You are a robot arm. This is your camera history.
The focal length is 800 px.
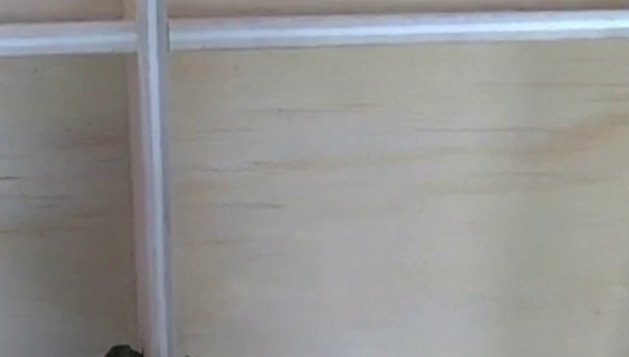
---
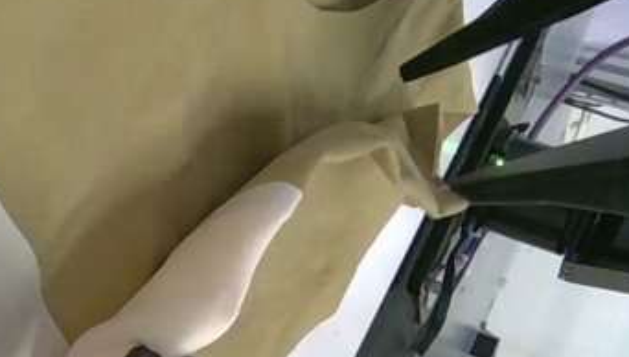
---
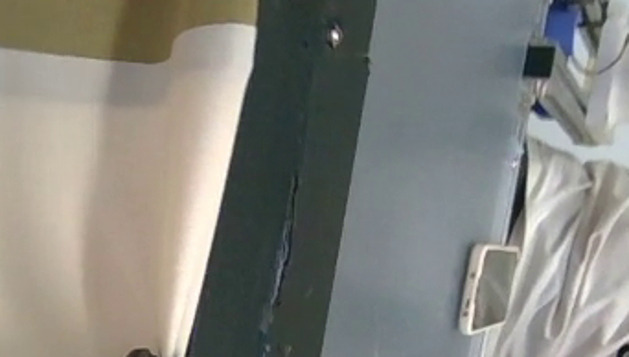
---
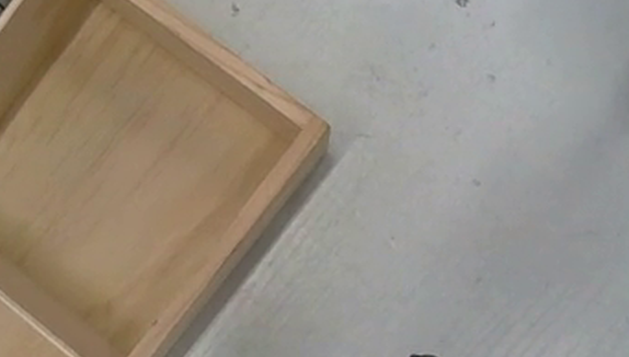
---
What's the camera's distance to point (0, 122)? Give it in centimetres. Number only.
31.0
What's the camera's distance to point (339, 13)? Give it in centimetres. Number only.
32.2
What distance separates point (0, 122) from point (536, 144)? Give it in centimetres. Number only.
20.7
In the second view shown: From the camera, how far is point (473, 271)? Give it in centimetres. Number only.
69.8
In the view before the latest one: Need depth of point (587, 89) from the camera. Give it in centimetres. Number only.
100.8
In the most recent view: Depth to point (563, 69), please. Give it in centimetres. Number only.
31.9
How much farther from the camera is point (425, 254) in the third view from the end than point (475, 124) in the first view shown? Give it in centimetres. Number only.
32.8
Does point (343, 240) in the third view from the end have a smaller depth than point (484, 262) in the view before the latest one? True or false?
True
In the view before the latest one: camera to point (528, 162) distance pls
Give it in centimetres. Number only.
108.5
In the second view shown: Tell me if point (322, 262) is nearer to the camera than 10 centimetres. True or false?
False
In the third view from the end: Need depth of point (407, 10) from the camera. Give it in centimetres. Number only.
26.9
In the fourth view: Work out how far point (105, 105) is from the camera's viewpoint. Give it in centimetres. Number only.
31.4
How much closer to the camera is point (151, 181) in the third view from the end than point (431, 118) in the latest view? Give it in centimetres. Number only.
15.2
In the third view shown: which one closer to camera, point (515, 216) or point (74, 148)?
point (74, 148)
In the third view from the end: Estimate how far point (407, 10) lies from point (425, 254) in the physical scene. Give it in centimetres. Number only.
24.3
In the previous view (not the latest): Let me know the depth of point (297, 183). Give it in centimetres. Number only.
38.3
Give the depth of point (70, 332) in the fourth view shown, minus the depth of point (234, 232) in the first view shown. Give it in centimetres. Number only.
12.5
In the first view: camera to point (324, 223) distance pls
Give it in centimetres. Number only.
15.7
